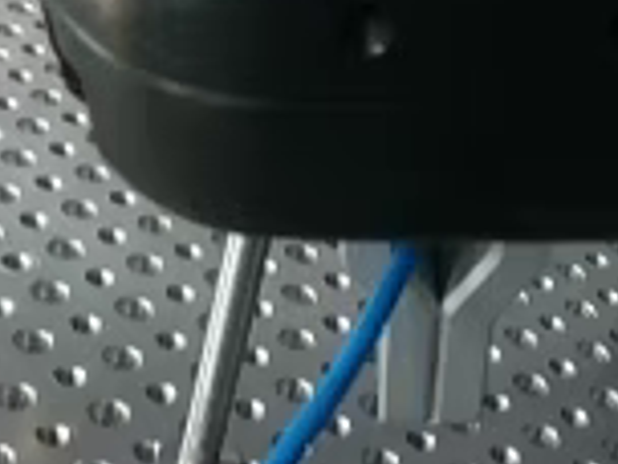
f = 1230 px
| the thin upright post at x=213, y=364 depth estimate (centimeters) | 22.7 |
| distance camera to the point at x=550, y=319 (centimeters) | 33.6 |
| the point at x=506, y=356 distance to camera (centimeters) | 31.5 |
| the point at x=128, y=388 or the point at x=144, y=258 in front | point at x=128, y=388 |
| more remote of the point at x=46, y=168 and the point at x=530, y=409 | point at x=46, y=168 |
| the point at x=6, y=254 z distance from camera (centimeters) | 30.5 |
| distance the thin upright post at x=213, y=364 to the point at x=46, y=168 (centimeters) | 13.5 |
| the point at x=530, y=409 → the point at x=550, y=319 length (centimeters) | 4.5 |
